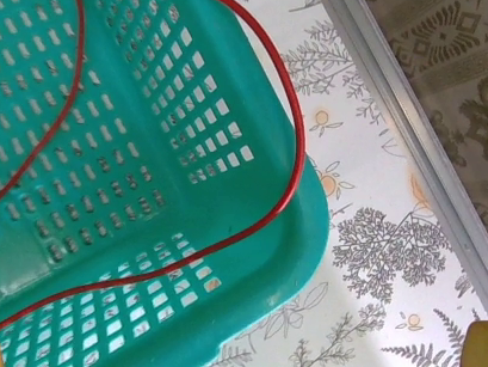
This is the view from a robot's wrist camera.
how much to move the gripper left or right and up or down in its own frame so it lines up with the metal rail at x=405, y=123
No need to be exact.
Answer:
14 centimetres right, 5 centimetres down
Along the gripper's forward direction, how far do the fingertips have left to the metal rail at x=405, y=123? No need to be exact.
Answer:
27 centimetres
